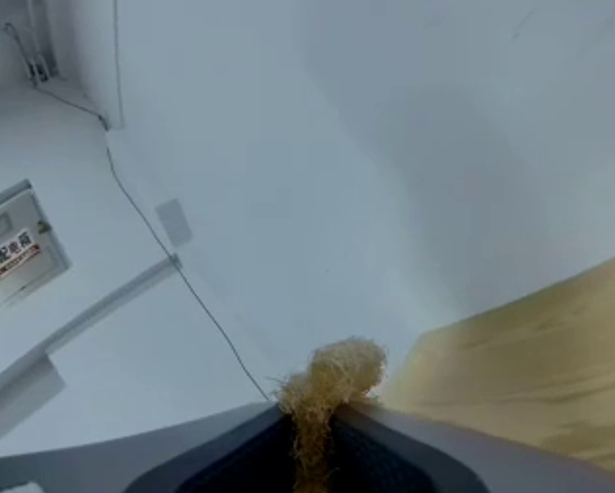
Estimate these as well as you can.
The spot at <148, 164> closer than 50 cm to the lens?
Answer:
no
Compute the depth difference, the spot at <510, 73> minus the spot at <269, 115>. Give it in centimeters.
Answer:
Looks like -31.3 cm.
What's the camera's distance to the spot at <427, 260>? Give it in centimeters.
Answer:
Its depth is about 53.2 cm.
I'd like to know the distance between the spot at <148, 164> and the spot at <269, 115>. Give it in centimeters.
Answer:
About 87.3 cm apart.
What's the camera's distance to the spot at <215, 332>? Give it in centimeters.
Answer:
Around 118.5 cm.
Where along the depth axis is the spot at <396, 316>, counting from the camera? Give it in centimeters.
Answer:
It's roughly 66.9 cm from the lens.
